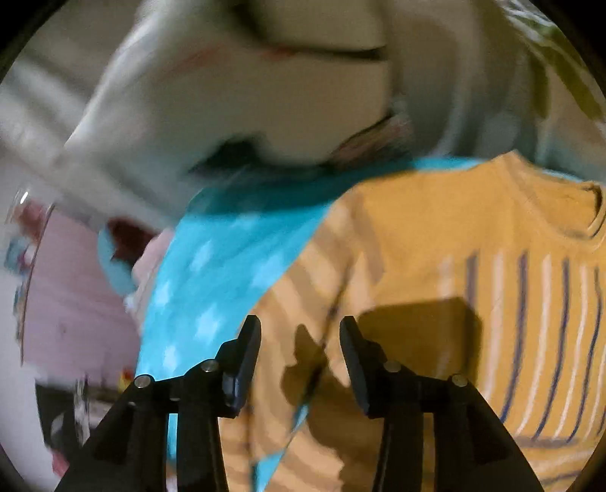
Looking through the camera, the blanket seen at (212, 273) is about 29.5 centimeters away.
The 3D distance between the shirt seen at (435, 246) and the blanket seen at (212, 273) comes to 26.1 centimeters.
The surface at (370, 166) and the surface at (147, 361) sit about 44.3 centimeters from each other.
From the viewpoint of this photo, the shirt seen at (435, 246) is 14.4 centimeters away.
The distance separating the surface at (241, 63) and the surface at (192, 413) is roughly 14.5 centimeters.
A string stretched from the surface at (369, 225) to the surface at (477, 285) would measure 9.2 centimeters.
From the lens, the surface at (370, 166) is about 20.4 centimeters away.
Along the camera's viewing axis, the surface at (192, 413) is 5.3 centimeters out.
